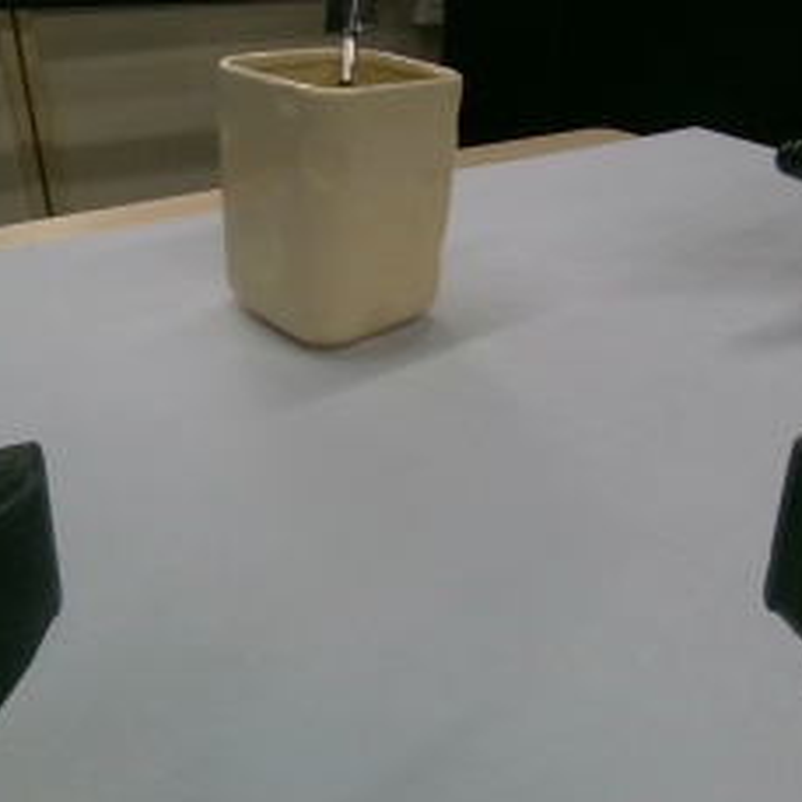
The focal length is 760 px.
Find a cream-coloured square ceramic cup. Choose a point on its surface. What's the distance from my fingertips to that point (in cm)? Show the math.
Where the fingertips would meet: at (402, 470), depth ≈ 11.4 cm
Cream-coloured square ceramic cup: at (337, 152), depth ≈ 28.0 cm
Ahead = object depth - fingertip depth = 28.0 - 11.4 = 16.6 cm
Right of the fingertips ≈ -1.0 cm
Down from the fingertips ≈ -10.6 cm
Total distance = √(ahead² + right² + down²) = √(16.6² + (-1.0)² + (-10.6)²) = 19.7 cm
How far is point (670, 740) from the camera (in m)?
0.184
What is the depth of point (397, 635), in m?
0.208
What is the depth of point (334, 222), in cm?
29.4
